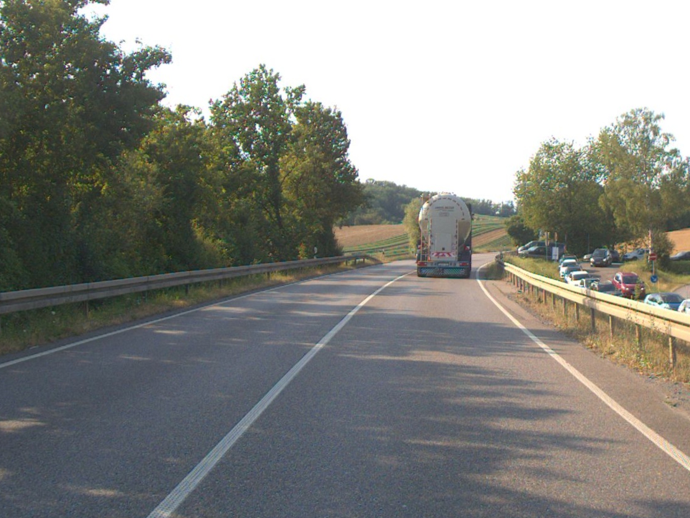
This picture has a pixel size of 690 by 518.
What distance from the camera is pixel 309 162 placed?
64.9 meters

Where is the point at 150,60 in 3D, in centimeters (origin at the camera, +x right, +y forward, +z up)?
(-472, 2488, 463)

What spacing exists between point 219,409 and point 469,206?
47311 mm

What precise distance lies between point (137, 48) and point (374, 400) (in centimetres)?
1643

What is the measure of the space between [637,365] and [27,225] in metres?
15.3

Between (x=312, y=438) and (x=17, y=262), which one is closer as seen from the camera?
(x=312, y=438)

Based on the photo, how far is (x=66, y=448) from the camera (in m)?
7.98

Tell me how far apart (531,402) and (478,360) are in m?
3.97

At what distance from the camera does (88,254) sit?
27.1 m

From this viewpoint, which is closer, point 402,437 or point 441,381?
point 402,437

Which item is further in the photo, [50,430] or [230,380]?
[230,380]

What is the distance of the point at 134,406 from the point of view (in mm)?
10105

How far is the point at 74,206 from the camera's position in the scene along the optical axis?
1140 inches

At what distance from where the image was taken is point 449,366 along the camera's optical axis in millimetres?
13588

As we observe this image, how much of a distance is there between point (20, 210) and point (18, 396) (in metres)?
13.6

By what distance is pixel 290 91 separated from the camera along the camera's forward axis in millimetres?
60335

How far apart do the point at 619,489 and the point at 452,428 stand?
8.03ft

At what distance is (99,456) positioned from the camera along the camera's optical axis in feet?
25.5

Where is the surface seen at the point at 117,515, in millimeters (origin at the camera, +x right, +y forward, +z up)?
(-1328, 6040, -1433)

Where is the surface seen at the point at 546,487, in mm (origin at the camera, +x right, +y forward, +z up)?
(1336, 6584, -1444)

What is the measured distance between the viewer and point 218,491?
21.6ft

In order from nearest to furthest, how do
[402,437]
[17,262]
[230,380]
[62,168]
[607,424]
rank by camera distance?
[402,437] → [607,424] → [230,380] → [17,262] → [62,168]

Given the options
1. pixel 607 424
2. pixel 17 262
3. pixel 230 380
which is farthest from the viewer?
pixel 17 262
